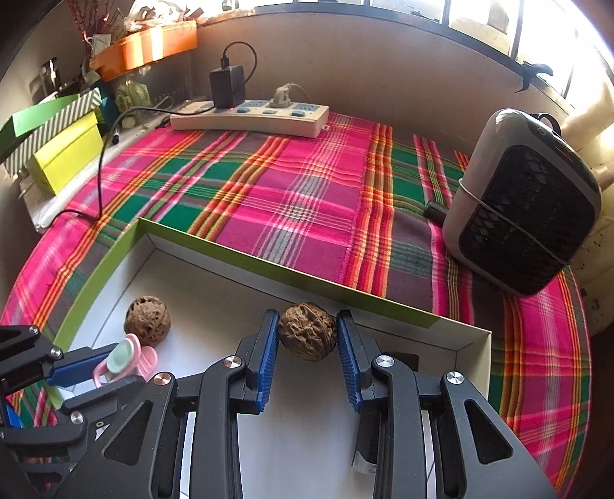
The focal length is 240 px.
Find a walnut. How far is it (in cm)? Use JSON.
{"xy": [306, 329], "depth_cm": 10.4}
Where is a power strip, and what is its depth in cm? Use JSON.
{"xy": [301, 120], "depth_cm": 26.0}
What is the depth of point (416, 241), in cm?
17.9
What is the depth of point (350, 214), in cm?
19.4
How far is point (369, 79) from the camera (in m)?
0.324
